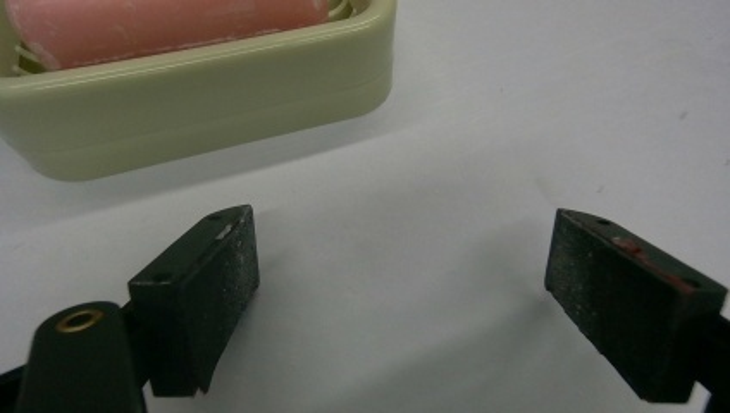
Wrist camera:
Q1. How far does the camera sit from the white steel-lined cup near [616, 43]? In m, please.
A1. Not in this picture.

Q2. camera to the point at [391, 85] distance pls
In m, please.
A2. 0.138

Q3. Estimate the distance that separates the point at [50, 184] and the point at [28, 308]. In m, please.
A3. 0.038

